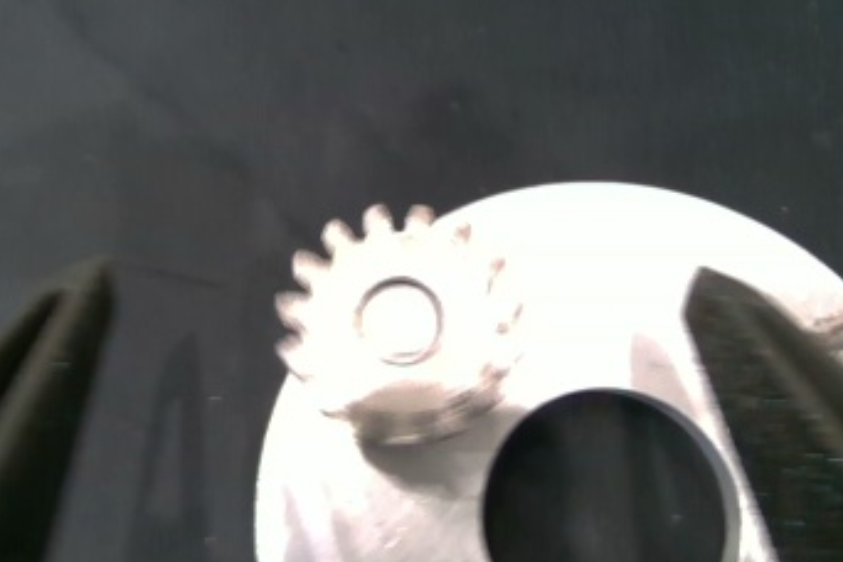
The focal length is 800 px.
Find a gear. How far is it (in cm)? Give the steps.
Position in the image: (400, 351)
Edge pixels: (318, 400), (479, 251)
Span in the image = sqrt((479 - 318)^2 + (400 - 251)^2) = 219 px
True span: about 3.8 cm
Distance from the camera = focal length * true span / span in the image = 800 * 3.8 / 219 = 13.9 cm
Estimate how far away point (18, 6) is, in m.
0.191
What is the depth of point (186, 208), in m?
0.179
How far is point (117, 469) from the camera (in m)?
0.168
